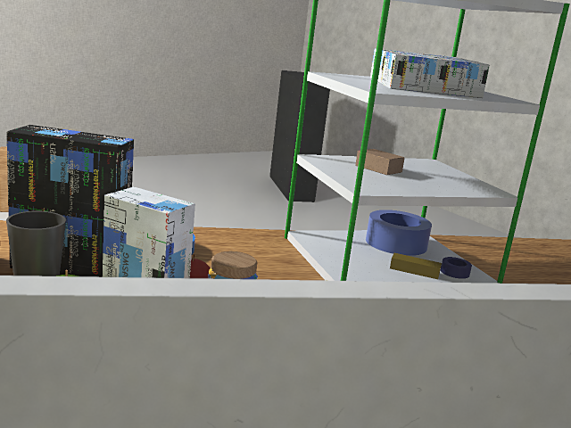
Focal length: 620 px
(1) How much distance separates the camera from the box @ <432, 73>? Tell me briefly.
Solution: Estimated at 94.5 centimetres.
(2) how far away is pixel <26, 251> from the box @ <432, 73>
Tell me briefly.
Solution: About 62.8 centimetres.
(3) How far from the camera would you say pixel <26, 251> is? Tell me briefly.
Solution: Looks like 78.3 centimetres.
